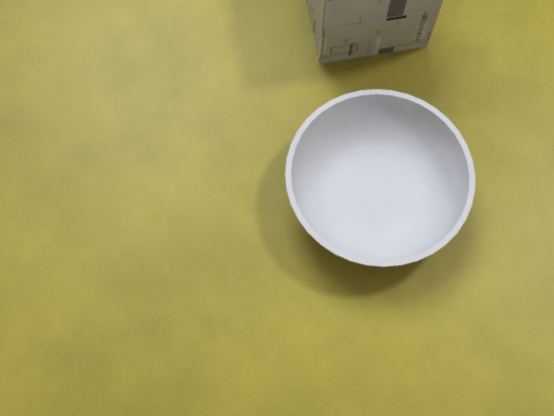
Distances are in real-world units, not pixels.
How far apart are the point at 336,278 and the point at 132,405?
12.4 centimetres

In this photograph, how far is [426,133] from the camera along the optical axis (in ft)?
1.401

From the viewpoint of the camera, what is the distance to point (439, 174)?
0.425 meters

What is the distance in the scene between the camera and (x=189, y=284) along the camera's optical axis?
1.363ft

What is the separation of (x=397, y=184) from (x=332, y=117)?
5.1 centimetres

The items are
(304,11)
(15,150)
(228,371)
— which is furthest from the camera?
(304,11)

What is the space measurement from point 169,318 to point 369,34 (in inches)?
7.54

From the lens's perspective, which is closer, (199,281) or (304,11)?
(199,281)

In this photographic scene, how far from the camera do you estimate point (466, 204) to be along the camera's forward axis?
1.311ft

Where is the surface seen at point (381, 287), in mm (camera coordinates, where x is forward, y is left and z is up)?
(415, -56, -42)

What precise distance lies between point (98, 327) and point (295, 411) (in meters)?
0.112

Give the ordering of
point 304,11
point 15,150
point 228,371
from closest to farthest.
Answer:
point 228,371
point 15,150
point 304,11

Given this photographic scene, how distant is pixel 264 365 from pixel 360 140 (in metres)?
0.135

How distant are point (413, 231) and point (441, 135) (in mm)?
54

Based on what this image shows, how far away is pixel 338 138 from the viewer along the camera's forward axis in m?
0.433

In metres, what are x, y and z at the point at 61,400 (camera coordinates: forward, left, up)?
(0.396, 0.110, -0.098)

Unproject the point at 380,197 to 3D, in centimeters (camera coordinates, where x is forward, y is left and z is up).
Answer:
(42.7, -5.7, 0.6)

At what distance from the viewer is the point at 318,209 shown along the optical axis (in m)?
0.420

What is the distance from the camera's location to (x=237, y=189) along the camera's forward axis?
1.420 feet

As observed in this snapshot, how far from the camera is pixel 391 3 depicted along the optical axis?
0.410 m

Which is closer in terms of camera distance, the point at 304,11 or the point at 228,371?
the point at 228,371

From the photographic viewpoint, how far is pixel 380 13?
417 millimetres

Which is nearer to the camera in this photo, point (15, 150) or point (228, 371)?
point (228, 371)
